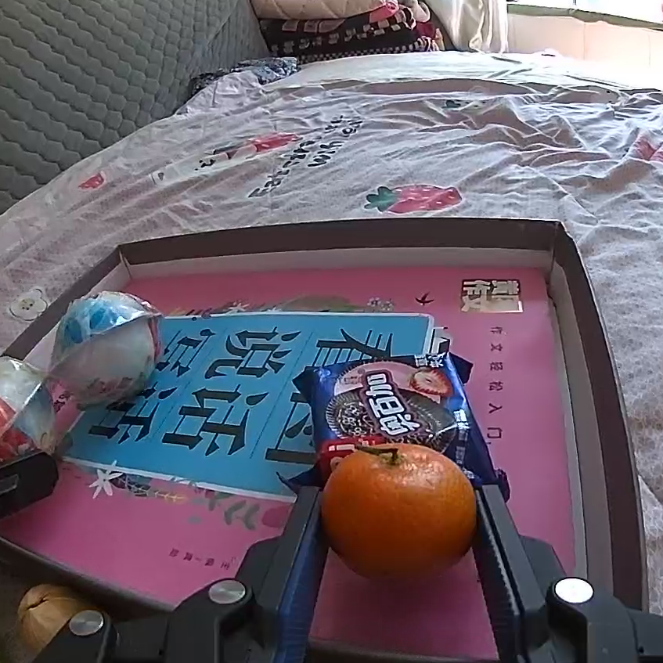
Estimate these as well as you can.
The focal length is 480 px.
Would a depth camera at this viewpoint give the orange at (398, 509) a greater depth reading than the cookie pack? no
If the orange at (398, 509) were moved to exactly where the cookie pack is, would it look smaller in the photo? yes
